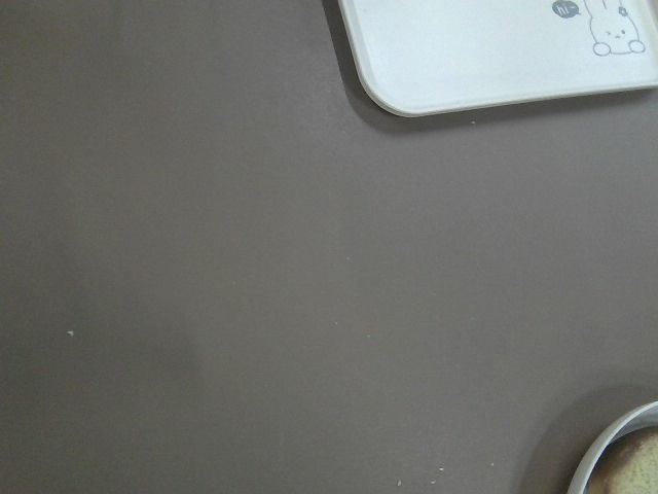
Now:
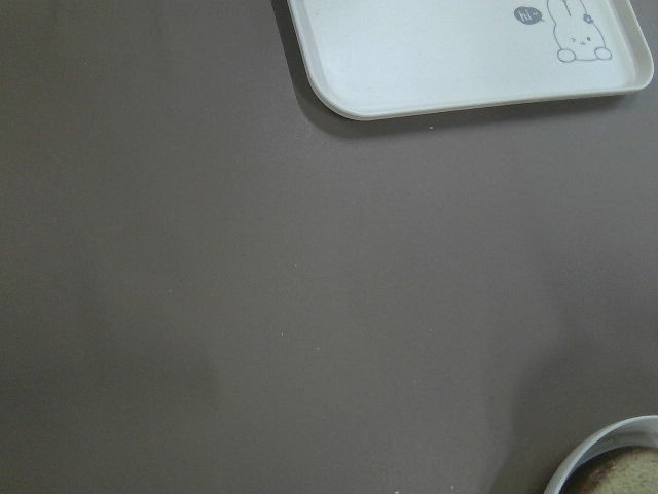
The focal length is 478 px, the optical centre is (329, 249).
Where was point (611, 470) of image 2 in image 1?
[639, 449]
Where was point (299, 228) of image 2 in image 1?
[352, 223]
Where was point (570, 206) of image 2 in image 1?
[603, 198]
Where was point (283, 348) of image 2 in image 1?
[339, 335]
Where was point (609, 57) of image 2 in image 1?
[642, 50]
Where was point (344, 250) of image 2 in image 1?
[394, 243]
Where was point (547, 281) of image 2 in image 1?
[581, 271]
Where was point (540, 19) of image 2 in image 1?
[577, 12]
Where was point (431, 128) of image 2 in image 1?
[473, 123]
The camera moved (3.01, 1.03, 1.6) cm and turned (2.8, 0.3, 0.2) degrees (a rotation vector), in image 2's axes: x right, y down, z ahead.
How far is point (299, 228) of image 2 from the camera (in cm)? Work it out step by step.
In image 1: (352, 223)
Lens distortion: small
Without the rotation = (352, 223) rotated by (-2.8, -0.3, -0.2) degrees = (349, 246)
Parallax in x = 349 - 299 = 50 px
Pixels from centre = 349 - 329 = 20 px
Depth = (focal length * move right - pixels from centre * move ahead) / parallax = (478 * 3.01 - 20 * 1.6) / 50 = (1438.78 - 32) / 50 = 1406.78 / 50 = 28.1 cm
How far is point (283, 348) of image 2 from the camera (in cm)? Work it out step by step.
In image 1: (339, 335)
Lens distortion: small
Without the rotation = (339, 335) rotated by (-2.8, -0.3, -0.2) degrees = (337, 359)
Parallax in x = 337 - 283 = 54 px
Pixels from centre = 337 - 329 = 8 px
Depth = (focal length * move right - pixels from centre * move ahead) / parallax = (478 * 3.01 - 8 * 1.6) / 54 = (1438.78 - 12.8) / 54 = 1425.98 / 54 = 26.4 cm
